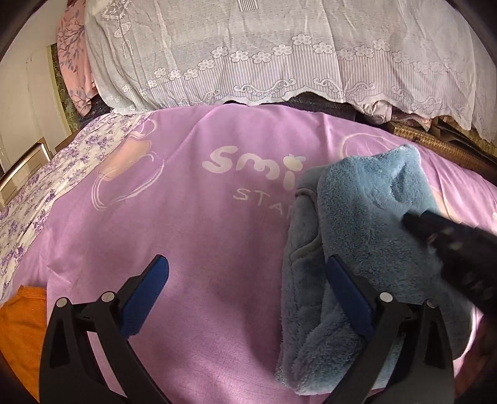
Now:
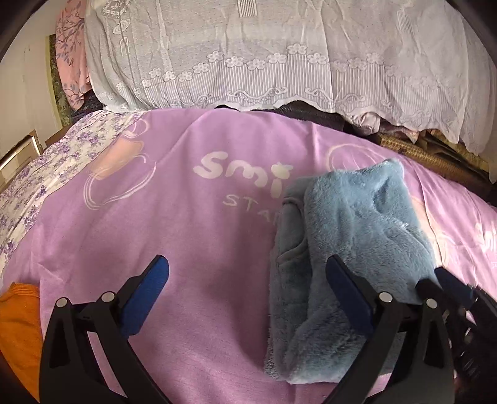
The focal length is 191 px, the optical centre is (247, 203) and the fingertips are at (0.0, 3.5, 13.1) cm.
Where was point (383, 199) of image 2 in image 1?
[401, 187]
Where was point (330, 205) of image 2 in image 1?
[345, 195]
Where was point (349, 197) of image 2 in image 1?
[365, 185]
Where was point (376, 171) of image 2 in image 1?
[393, 156]
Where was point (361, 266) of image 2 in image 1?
[379, 263]
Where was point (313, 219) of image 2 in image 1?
[326, 212]
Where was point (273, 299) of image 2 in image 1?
[285, 301]
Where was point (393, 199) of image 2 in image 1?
[412, 186]
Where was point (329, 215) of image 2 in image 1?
[343, 206]
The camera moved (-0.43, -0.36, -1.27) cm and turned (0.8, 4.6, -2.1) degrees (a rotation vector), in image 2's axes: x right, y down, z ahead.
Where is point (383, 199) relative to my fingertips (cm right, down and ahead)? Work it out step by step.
Same point in image 1: (401, 187)
Lens distortion: too large to triangulate
Estimated depth ≈ 15.6 cm
Right of the camera ≈ 13.6 cm
Down from the camera ≈ -0.4 cm
Offset = (right, down, depth) - fingertips = (13.6, -0.4, 15.6) - (0.0, 3.5, 13.1) = (13.6, -3.9, 2.5) cm
If I closed now, would that point be between the fingertips? no
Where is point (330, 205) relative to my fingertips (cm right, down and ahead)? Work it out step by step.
Same point in image 1: (345, 195)
Lens distortion: small
Without the rotation = (345, 195) rotated by (-0.8, -4.6, 2.1) degrees = (326, 201)
Disparity in x = 326 - 330 = -4 px, too small to triangulate
Estimated depth ≈ 14.4 cm
Right of the camera ≈ 6.7 cm
Down from the camera ≈ 0.2 cm
Offset = (right, down, depth) - fingertips = (6.7, 0.2, 14.4) - (0.0, 3.5, 13.1) = (6.7, -3.3, 1.3) cm
If I closed now, would that point be between the fingertips? no
